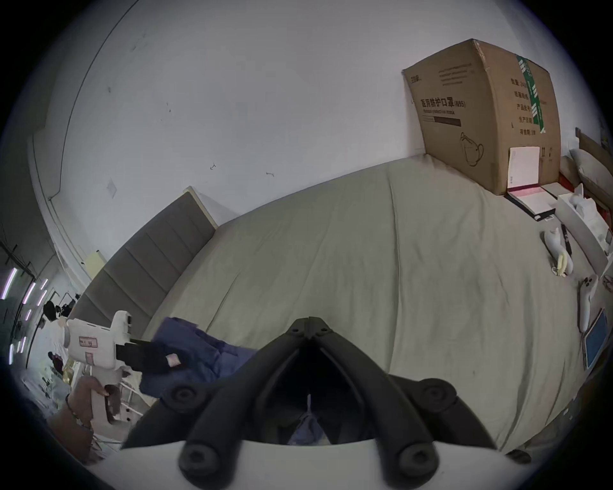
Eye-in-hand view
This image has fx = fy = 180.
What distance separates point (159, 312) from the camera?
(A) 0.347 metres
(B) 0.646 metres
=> (B) 0.646 metres
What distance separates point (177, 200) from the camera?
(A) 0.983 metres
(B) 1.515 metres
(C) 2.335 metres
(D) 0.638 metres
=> (A) 0.983 metres
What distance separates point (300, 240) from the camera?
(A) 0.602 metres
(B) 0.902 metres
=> (A) 0.602 metres
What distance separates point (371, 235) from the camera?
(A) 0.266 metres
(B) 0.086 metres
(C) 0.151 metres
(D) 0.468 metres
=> (D) 0.468 metres
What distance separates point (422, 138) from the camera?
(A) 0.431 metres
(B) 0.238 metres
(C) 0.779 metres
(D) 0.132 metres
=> (C) 0.779 metres
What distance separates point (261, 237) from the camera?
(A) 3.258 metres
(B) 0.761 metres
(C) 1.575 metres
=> (B) 0.761 metres
